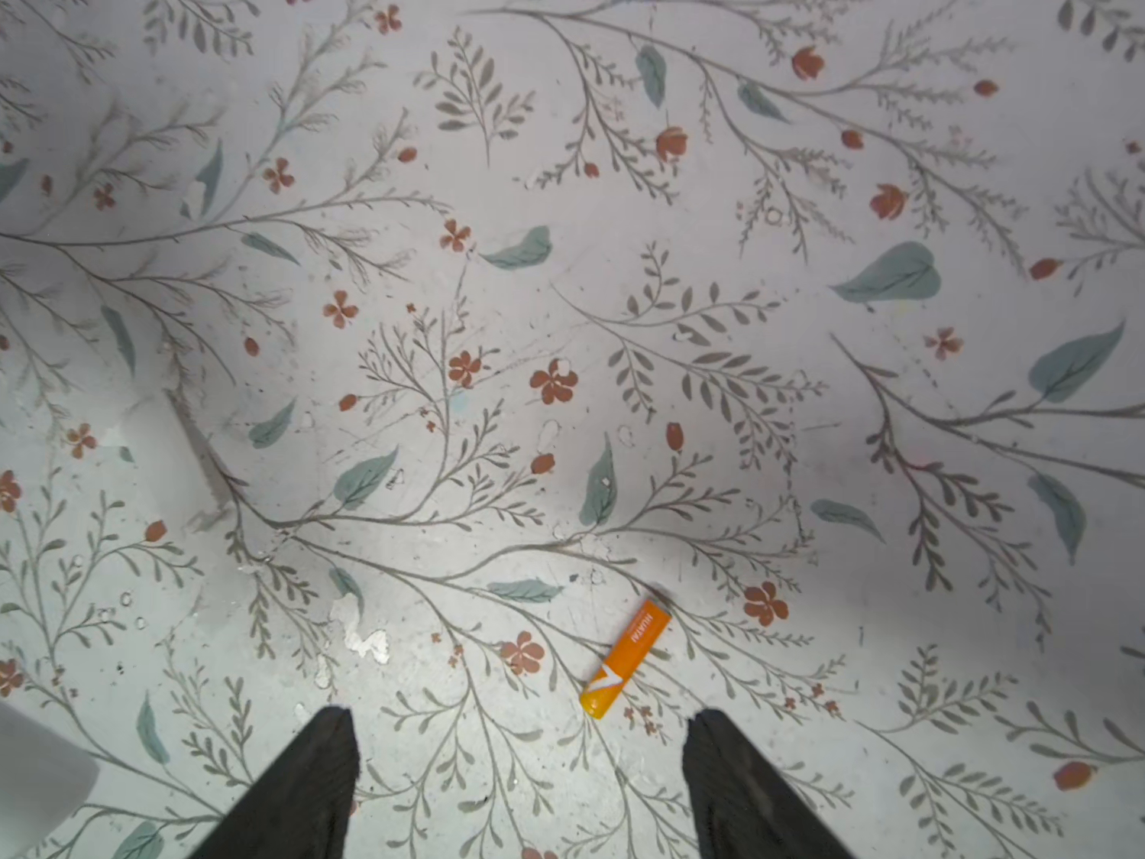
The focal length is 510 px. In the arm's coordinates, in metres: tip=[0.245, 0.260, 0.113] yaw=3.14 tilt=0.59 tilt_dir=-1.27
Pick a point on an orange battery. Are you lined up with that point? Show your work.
Orange battery: pixel (637, 638)
Going straight down, the gripper lands at: (569, 616)
Error right in the image ≈ 0.025 m
Error up in the image ≈ -0.004 m
Image right, in the arm's axes = (cos(yaw), sin(yaw)) = (cos(3.14), sin(3.14)) = (-1.000, 0.002)
Image up, in the arm's axes = (-sin(yaw), cos(yaw)) = (-0.002, -1.000)
Move = error right × image right + error up × image up = 0.025 × (-1.000, 0.002) + (-0.004) × (-0.002, -1.000) = (-0.025, 0.004) m
Goal = tip + move = (0.245, 0.260) + (-0.025, 0.004) = (0.220, 0.264) m
Distance to move = √((-0.025)² + 0.004²) = 0.025 m
Lined up (within 0.02 m)? 0.025 ≥ 0.02, so no
